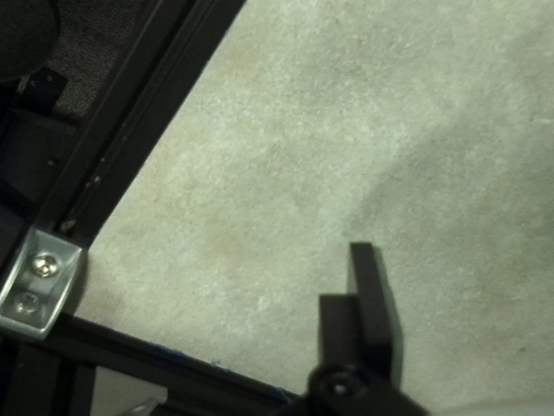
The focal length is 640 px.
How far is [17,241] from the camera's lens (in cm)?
21.5

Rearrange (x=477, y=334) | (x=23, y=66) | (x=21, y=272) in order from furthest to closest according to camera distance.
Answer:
(x=23, y=66) > (x=477, y=334) > (x=21, y=272)

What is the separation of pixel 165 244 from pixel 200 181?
28 mm

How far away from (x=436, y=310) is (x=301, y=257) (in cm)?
6.7

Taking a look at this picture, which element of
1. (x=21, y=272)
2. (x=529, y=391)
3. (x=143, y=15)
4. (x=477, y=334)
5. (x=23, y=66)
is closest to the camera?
(x=143, y=15)

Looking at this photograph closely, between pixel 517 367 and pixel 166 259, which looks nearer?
pixel 166 259

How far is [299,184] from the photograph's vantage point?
219mm

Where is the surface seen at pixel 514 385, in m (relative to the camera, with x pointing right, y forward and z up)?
(0.113, 0.296, -0.084)

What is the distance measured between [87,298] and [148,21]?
0.10 metres

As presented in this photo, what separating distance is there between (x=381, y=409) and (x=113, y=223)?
0.464ft

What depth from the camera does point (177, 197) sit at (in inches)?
8.48

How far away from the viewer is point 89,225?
0.22m

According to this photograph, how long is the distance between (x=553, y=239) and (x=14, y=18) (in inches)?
11.09

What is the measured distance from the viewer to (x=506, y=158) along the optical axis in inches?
8.85

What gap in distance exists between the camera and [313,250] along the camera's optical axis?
0.23 metres

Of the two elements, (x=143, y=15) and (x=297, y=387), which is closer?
(x=143, y=15)

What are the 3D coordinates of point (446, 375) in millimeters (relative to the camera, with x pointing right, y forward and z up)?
(77, 285, -76)

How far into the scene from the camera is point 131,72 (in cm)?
19.2

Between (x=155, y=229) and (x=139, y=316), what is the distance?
1.60 inches

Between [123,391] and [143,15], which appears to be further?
[123,391]

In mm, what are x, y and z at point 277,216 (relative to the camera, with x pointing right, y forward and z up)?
(0, 225, -3)

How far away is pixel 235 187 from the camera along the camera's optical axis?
21.6 centimetres

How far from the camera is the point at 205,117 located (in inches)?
7.92
